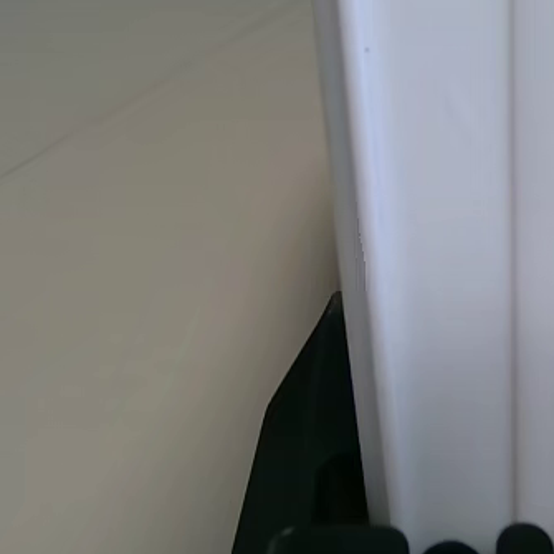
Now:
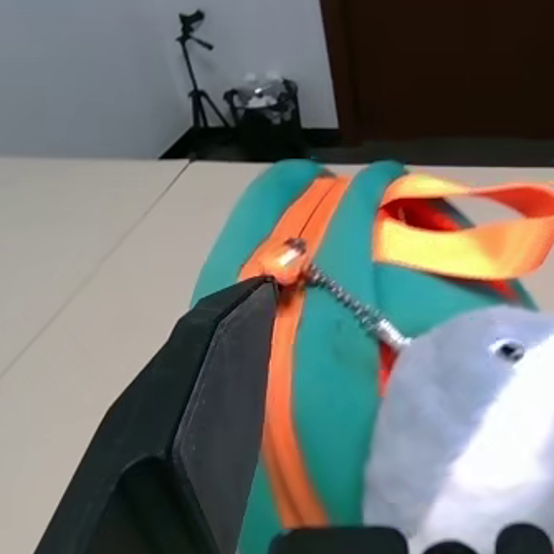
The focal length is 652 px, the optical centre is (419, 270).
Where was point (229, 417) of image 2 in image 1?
on the gripper
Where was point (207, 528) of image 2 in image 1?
on the gripper
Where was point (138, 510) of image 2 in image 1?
on the gripper
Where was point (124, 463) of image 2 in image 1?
on the gripper
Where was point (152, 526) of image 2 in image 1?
on the gripper
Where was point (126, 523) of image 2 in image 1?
on the gripper
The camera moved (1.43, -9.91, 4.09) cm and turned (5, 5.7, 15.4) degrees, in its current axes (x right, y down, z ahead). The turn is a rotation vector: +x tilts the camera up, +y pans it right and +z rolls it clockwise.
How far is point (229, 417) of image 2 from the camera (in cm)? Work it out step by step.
Match in image 1: it moves with the camera, so can't triangulate
Depth: about 9.5 cm
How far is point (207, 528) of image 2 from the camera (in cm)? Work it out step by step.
Match in image 1: it moves with the camera, so can't triangulate
Depth: about 8.3 cm
